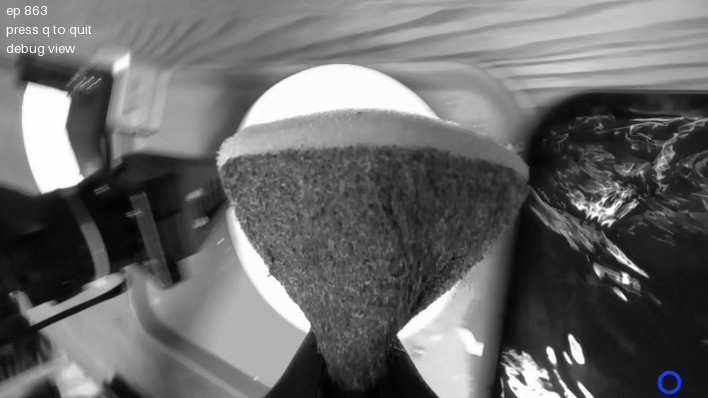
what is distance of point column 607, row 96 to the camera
6.6 in.
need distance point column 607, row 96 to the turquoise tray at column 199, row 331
15.7 in.
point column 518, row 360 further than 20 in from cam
No.
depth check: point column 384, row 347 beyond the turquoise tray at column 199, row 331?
No.
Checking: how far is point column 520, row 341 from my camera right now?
8.0 in.
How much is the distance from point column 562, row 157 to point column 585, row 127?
0.7 in.
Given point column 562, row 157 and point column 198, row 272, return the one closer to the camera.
Point column 562, row 157.
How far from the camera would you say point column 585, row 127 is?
6.8 in.
